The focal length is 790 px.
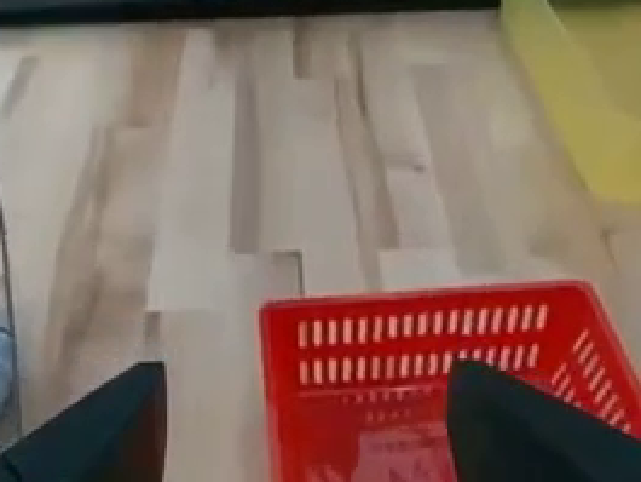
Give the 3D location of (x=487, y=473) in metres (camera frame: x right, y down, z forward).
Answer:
(0.020, 0.028, 0.096)

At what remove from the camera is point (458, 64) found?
23.85 inches

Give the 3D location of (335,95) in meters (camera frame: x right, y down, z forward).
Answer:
(0.009, -0.106, 0.577)

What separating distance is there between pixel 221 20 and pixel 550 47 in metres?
0.266

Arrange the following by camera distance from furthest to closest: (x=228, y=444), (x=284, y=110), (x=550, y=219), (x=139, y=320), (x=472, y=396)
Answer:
(x=284, y=110) → (x=550, y=219) → (x=139, y=320) → (x=228, y=444) → (x=472, y=396)

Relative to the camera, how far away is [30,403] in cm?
37.9

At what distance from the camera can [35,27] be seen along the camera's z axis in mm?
644

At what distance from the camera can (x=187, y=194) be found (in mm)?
495

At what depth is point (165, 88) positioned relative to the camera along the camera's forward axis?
1.905ft

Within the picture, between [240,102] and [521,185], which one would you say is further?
[240,102]

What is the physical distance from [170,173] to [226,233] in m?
0.070

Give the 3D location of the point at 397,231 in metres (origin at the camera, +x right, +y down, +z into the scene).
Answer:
(0.044, -0.006, 0.475)

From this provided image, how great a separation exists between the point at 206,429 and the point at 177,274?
0.106 metres

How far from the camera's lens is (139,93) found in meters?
0.578

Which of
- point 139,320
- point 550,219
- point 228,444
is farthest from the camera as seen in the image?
point 550,219

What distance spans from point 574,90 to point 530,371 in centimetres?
20.3

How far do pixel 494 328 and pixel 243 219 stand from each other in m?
0.173

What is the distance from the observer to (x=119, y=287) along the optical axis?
437mm

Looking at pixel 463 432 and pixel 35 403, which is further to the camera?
pixel 35 403

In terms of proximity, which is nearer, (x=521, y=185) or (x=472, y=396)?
(x=472, y=396)

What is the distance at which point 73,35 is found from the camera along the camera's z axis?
0.635 metres

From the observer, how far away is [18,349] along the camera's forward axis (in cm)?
40.2
